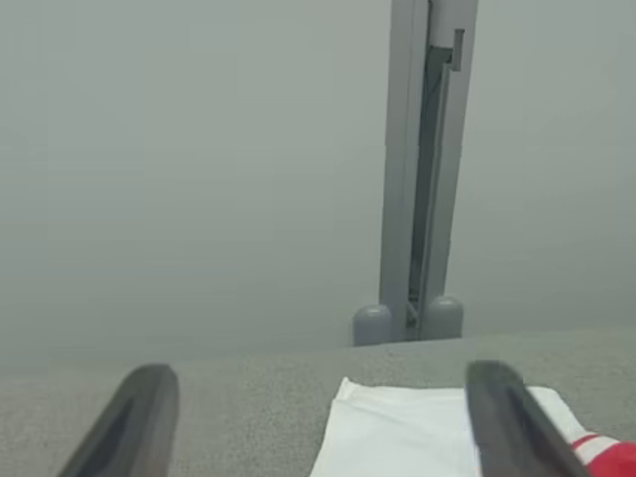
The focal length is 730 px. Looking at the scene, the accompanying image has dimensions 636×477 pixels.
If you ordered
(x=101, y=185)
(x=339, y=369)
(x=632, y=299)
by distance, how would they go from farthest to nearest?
(x=632, y=299) > (x=101, y=185) > (x=339, y=369)

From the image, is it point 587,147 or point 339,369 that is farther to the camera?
point 587,147

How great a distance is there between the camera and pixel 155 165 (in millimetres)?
663

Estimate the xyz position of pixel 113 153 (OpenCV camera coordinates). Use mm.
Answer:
(-175, -74, 655)

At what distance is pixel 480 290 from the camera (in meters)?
0.764

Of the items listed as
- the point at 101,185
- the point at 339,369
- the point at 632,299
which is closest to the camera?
the point at 339,369

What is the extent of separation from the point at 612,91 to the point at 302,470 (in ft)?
1.665

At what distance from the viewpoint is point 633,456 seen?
30.7 cm

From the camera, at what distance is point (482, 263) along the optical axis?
0.750 meters

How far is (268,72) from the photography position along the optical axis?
63.7 cm

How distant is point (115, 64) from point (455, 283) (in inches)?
15.27

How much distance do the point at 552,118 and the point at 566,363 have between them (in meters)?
0.332

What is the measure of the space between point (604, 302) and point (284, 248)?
0.354 m

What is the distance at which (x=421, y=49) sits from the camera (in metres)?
0.648

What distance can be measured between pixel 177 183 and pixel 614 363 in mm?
409

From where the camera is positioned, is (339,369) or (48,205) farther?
(48,205)

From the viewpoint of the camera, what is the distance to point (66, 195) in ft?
2.186

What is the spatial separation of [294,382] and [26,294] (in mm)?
396

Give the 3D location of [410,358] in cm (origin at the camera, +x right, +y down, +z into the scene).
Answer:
(5.7, 7.1, 43.0)

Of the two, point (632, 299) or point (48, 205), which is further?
point (632, 299)

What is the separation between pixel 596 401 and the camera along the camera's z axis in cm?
37.9

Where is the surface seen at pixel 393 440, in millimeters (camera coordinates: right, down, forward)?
(37, 94, 333)

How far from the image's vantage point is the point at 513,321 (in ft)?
2.544
